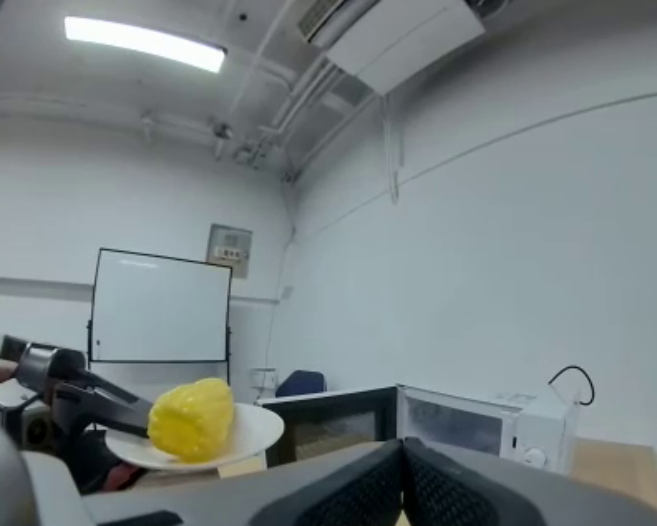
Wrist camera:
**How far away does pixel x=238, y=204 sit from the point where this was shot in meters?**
2.73

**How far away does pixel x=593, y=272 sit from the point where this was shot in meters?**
0.55

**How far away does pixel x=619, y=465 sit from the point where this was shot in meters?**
0.21

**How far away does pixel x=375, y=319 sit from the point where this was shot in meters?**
1.46

